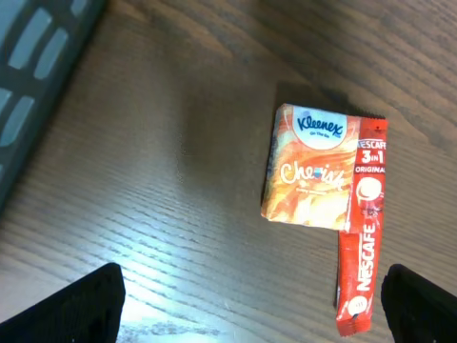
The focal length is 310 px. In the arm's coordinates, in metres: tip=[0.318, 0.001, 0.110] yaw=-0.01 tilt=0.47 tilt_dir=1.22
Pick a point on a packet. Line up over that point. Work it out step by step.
Packet: pixel (323, 193)
Where the gripper would land: (219, 217)
Gap right in the picture ~ 0.063 m
Gap up in the picture ~ 0.020 m
Picture right, in the arm's axes = (cos(yaw), sin(yaw)) = (cos(-0.01), sin(-0.01)) = (1.000, -0.010)
Picture up, in the arm's axes = (-sin(yaw), cos(yaw)) = (0.010, 1.000)
Move = gap right * picture right + gap up * picture up = 0.063 * (1.000, -0.010) + 0.020 * (0.010, 1.000) = (0.063, 0.019) m
New position = tip + move = (0.318, 0.001) + (0.063, 0.019) = (0.381, 0.020) m
Distance to move = sqrt(0.063**2 + 0.019**2) = 0.066 m
Lined up before the move (within 0.02 m)? 0.066 >= 0.02, so no
